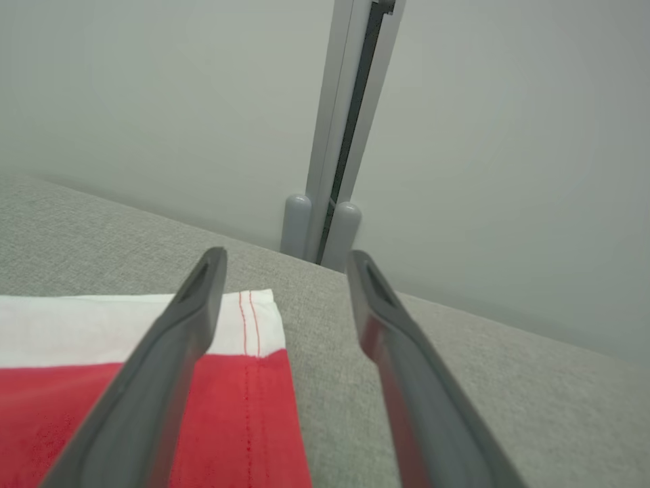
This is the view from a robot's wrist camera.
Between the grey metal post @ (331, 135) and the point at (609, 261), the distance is 14.4 inches.
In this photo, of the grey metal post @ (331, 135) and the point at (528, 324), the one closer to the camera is the grey metal post @ (331, 135).
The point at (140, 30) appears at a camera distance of 14.7 inches.
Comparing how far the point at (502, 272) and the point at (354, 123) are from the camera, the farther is the point at (502, 272).
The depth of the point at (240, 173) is 18.2 inches.
